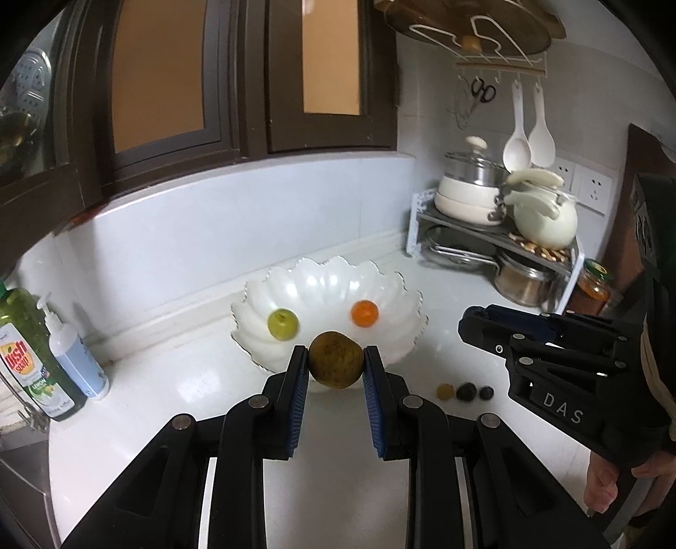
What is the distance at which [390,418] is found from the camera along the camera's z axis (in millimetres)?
71

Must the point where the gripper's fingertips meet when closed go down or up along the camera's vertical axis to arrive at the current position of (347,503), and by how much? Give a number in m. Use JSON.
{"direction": "down", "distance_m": 0.187}

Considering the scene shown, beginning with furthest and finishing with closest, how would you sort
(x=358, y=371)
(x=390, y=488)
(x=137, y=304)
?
(x=137, y=304)
(x=390, y=488)
(x=358, y=371)

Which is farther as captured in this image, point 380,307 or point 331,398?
point 380,307

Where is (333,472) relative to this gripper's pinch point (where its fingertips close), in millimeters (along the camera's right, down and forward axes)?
(-2, 166, 99)

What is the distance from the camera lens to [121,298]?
326 mm

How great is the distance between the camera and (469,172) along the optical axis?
455mm

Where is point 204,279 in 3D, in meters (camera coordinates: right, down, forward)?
(-0.230, -0.013, 0.416)

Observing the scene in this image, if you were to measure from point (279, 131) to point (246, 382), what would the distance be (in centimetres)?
44.4

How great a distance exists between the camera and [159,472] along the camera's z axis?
0.143 ft

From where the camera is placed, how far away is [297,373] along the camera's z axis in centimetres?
9.5

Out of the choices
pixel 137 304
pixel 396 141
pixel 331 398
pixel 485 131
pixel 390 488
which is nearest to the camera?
pixel 390 488

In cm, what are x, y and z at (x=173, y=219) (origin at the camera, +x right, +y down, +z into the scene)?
(-25.1, -10.4, 33.6)

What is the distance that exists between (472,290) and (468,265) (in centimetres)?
12.6

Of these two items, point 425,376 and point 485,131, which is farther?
point 485,131

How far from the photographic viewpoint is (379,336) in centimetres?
39.7

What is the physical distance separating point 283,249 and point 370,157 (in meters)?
0.273

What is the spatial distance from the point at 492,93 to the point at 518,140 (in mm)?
125

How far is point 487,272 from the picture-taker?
59.1 centimetres

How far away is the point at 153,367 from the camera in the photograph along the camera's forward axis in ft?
1.111

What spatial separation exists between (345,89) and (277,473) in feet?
2.344

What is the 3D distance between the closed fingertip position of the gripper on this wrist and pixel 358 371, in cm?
2.4

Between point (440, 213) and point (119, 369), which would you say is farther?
point (440, 213)

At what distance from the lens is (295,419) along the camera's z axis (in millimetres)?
77

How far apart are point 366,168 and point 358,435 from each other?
19.43 inches

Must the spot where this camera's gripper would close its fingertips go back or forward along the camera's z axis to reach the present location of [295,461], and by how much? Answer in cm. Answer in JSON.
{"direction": "forward", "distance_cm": 10.9}

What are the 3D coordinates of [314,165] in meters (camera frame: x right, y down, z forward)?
(-0.039, -0.223, 0.440)
